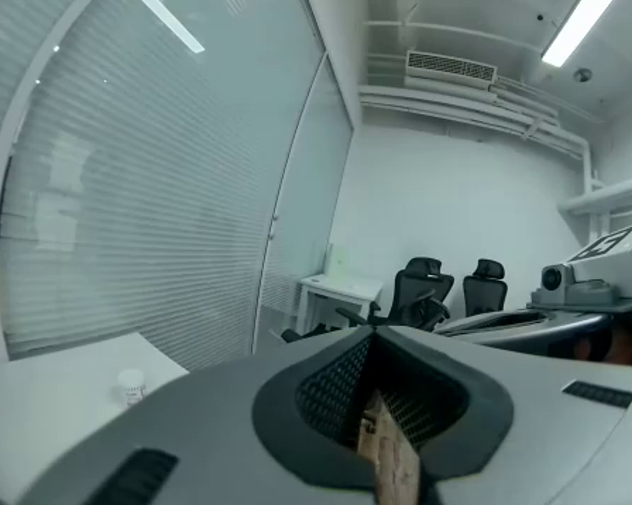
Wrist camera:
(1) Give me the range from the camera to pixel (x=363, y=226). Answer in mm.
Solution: 2110 mm
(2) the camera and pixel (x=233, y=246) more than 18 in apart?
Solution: yes
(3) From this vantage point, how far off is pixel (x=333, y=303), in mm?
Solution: 2160 mm
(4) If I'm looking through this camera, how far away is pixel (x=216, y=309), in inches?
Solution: 36.5 in
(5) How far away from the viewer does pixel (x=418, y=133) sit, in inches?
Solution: 78.3 in
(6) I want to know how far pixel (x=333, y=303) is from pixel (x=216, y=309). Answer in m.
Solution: 1.400 m
